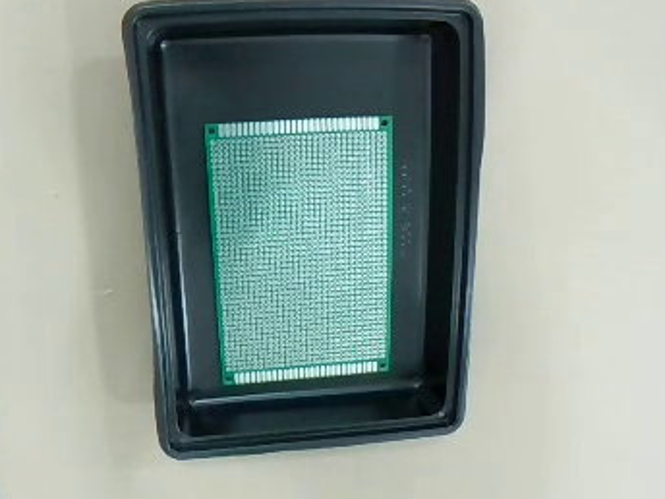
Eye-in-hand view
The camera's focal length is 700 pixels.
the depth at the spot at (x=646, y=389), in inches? approx. 14.5 inches
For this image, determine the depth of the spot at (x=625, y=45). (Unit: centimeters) approx. 31.2 centimeters
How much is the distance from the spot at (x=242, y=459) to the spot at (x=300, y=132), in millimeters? approx. 160 millimeters
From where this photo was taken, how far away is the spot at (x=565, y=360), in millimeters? approx. 351 millimeters
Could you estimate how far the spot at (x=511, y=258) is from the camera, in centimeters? approx. 32.8 centimeters
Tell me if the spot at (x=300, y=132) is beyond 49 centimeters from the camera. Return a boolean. false
